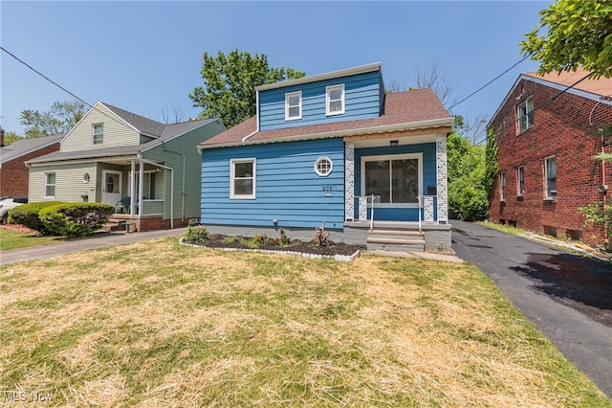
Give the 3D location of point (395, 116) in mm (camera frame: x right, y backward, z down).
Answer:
(3127, -8398, -3060)

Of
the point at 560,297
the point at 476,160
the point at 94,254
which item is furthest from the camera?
the point at 476,160

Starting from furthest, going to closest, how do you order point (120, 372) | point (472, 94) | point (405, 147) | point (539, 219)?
point (472, 94)
point (539, 219)
point (405, 147)
point (120, 372)

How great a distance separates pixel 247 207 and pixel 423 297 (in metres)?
6.99

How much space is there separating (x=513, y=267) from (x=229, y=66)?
2754 centimetres

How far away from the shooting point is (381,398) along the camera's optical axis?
1.89 m

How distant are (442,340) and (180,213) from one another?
49.9 feet

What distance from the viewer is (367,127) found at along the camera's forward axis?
7668mm

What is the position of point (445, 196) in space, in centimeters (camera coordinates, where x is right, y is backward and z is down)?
(414, -715, -21)

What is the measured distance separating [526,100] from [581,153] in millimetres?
5092

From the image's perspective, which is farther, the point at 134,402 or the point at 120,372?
the point at 120,372

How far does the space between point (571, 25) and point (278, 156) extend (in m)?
7.27

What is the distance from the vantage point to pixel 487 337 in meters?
2.78

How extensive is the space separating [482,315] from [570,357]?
0.90 m

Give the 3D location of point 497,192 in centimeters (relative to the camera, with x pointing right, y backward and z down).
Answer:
(1173, -1470, -67)

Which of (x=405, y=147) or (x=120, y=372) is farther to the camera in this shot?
(x=405, y=147)

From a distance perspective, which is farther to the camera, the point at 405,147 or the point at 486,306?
the point at 405,147

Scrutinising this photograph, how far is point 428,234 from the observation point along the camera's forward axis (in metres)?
7.24

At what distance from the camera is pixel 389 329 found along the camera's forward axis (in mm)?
2924

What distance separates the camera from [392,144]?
8453 mm

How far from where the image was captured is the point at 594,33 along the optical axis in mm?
3574

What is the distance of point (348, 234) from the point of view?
7.89m

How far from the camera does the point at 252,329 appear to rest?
9.53 feet
